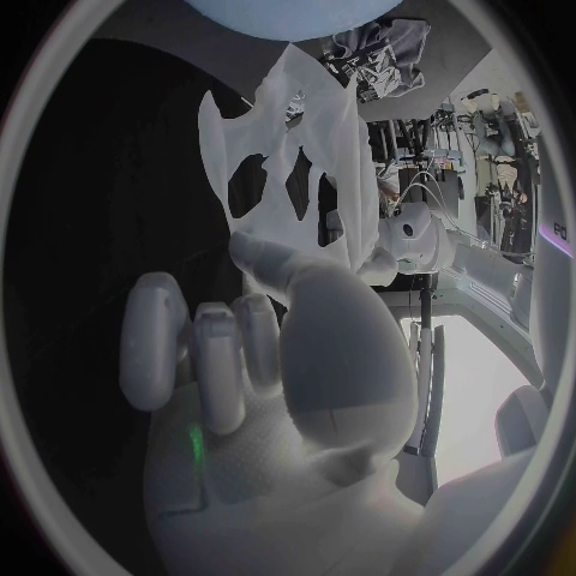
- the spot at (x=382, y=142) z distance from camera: 49.3 inches
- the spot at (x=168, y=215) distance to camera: 16.8 inches
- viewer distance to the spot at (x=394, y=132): 35.4 inches
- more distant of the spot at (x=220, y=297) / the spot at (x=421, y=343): the spot at (x=220, y=297)
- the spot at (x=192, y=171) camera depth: 19.2 inches
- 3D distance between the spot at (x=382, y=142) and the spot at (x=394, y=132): 17.1 inches
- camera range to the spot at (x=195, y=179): 19.8 inches
